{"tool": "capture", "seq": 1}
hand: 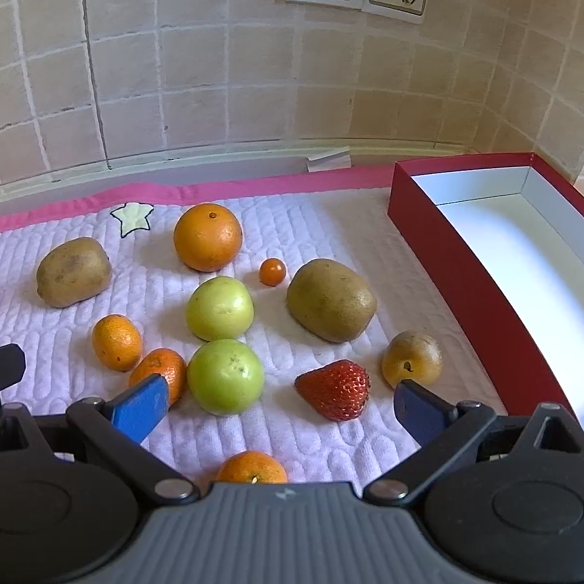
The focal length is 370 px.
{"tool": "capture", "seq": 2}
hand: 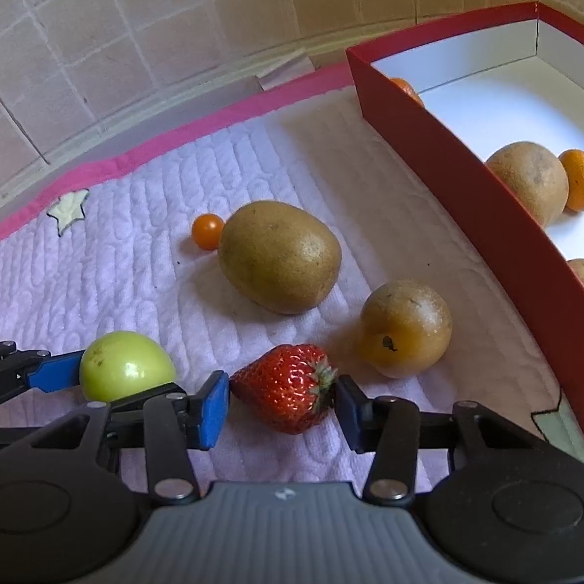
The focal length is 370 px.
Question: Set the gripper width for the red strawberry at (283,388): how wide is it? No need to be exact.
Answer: 33 millimeters

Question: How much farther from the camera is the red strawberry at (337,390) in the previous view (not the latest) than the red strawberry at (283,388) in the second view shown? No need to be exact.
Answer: 92 millimeters

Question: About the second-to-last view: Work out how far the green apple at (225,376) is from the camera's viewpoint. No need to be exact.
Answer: 211 millimeters

